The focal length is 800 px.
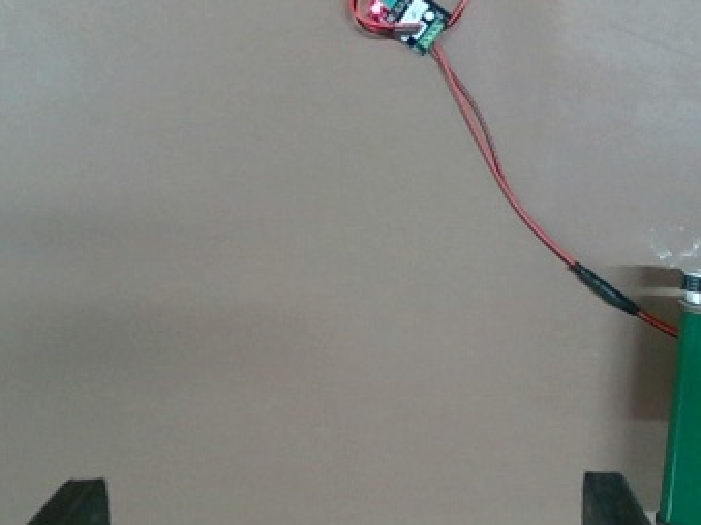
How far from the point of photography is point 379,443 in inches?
24.31

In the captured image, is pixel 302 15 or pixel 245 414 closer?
pixel 302 15

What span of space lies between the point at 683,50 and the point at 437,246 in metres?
0.229

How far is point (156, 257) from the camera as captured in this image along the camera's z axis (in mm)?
598

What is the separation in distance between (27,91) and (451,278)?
0.335 metres

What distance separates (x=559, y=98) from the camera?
0.564m

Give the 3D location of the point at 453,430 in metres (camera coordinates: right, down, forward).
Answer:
(0.079, 0.126, 0.613)

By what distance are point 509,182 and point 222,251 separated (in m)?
0.216

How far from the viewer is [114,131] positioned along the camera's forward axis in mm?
583

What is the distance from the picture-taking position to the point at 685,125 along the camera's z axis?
0.564 metres

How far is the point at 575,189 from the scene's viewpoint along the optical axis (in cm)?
57.6

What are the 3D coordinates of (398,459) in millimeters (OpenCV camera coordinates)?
(37, 148, 619)

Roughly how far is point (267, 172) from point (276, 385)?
159mm

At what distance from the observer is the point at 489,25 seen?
1.828 feet

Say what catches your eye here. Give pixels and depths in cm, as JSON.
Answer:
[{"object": "small circuit board", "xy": [412, 15], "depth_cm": 55.0}]

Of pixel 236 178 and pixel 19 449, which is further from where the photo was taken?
pixel 19 449

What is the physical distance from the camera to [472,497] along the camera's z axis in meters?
0.622
